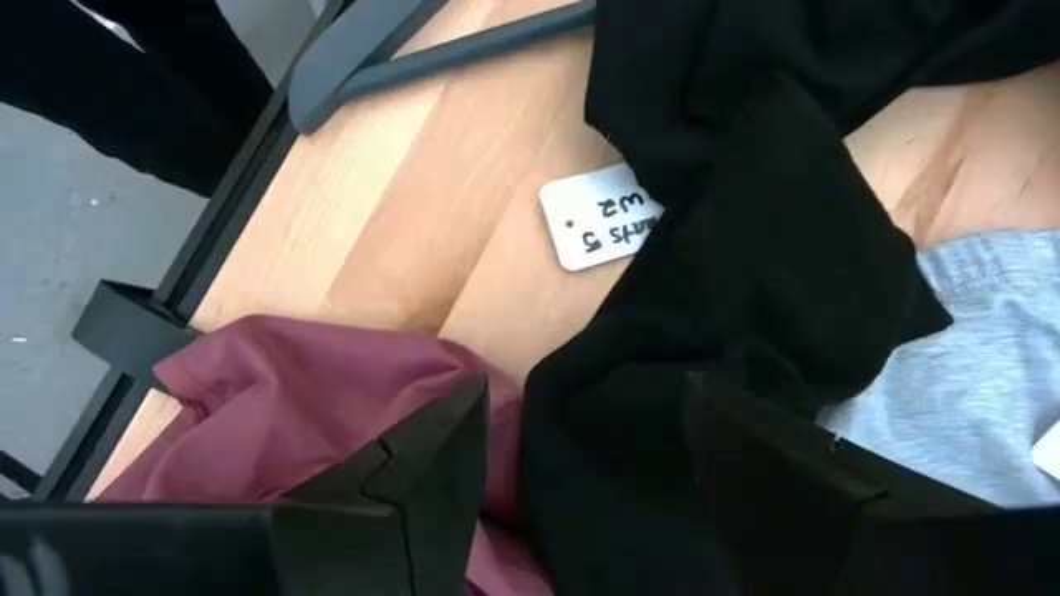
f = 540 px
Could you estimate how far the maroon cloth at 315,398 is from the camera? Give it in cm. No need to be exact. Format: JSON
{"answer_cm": 19}

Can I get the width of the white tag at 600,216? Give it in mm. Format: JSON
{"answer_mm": 41}

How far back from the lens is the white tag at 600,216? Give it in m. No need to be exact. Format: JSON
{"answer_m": 0.20}

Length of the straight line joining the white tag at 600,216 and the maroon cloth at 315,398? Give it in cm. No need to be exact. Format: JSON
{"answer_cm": 12}

